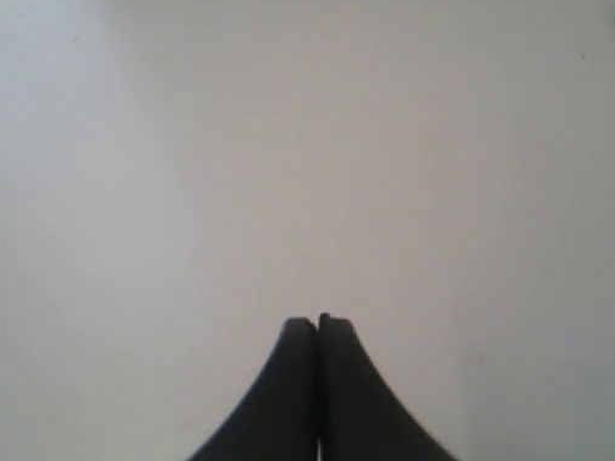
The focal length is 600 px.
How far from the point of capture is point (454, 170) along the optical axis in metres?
0.325

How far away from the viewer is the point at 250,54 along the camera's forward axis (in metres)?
0.415

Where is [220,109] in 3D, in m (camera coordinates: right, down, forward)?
(-0.055, -0.077, 0.378)

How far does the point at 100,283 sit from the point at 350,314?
4.86 inches

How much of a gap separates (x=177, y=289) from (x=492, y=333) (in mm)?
145

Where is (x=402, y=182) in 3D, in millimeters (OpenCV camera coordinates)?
(51, -26, 323)

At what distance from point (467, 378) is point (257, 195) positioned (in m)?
0.145

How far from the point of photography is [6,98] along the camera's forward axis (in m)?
0.401

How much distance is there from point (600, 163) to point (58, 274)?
28.4cm

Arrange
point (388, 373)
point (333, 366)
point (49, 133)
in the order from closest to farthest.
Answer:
point (333, 366)
point (388, 373)
point (49, 133)

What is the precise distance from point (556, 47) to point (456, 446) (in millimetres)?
275

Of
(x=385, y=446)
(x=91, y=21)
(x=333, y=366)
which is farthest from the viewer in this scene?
(x=91, y=21)

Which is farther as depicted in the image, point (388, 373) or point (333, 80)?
point (333, 80)

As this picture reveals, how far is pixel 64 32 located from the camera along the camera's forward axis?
449mm

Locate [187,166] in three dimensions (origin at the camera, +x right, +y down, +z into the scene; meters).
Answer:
(-0.069, -0.037, 0.347)

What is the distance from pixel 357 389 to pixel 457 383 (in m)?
0.172

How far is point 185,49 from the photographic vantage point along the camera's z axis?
426mm

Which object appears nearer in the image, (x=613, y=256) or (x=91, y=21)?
(x=613, y=256)

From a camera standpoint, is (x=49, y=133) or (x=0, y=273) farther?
(x=49, y=133)

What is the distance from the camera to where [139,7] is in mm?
467

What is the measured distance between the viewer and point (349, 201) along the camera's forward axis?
31.8 centimetres

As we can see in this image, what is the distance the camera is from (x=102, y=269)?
303mm

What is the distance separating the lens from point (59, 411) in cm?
25.6
